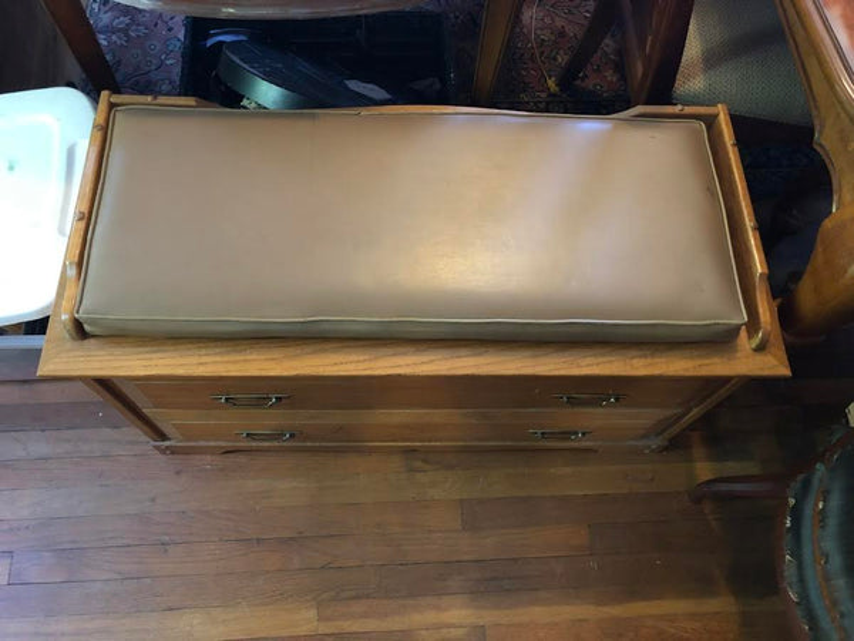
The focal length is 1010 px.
longest extent of the top drawer seen at (416, 393) - 1.0 meters
the tan vinyl cushion seen at (407, 227) long side - 1.0 meters
the wooden chest of drawers seen at (422, 371) major axis length - 1.2 meters
straight-line distance the top drawer seen at (416, 393) to the tan vinyl cushion seen at (407, 227) - 0.3 meters
estimated depth of the tan vinyl cushion seen at (407, 227) - 1.5 meters
